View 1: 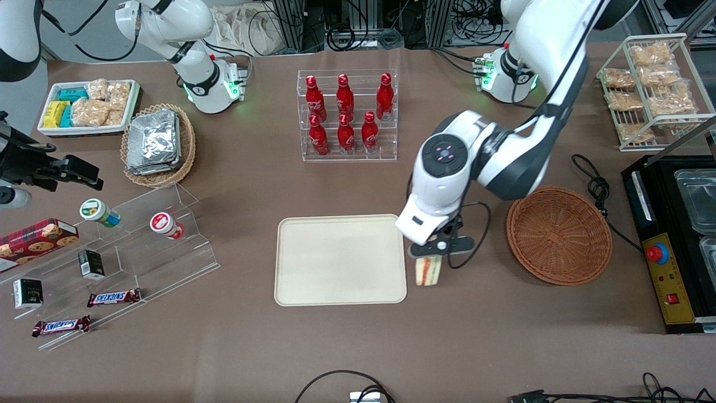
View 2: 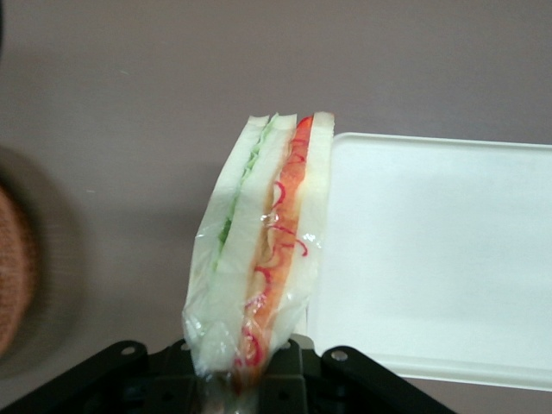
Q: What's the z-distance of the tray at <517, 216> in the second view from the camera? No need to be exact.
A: Approximately 36 cm.
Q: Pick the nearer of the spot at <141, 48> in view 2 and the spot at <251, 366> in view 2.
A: The spot at <251, 366> in view 2.
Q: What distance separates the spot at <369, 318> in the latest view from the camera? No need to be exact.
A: Approximately 38 cm.
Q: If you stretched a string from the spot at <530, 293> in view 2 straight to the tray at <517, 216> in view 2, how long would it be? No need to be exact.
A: Approximately 9 cm.
